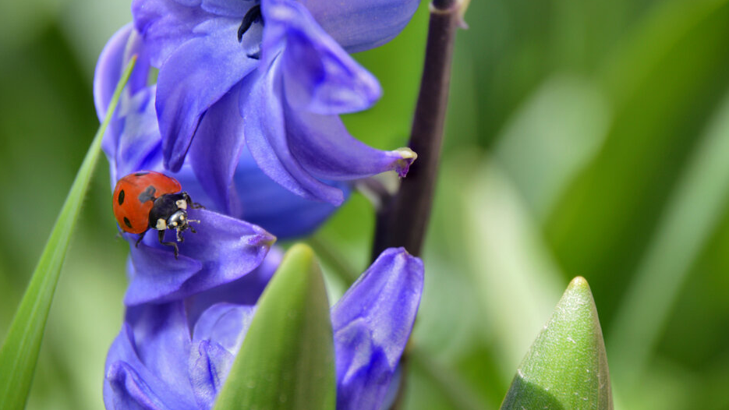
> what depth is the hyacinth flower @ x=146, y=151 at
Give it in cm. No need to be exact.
Roughly 10 cm from the viewpoint.
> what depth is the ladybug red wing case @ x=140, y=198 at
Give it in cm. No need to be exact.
Roughly 10 cm from the viewpoint.
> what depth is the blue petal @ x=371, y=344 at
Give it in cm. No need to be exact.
Roughly 9 cm from the viewpoint.
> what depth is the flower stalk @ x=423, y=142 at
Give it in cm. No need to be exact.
Roughly 11 cm from the viewpoint.
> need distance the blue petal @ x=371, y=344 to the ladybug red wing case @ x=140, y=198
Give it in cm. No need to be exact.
Best guess: 2 cm.
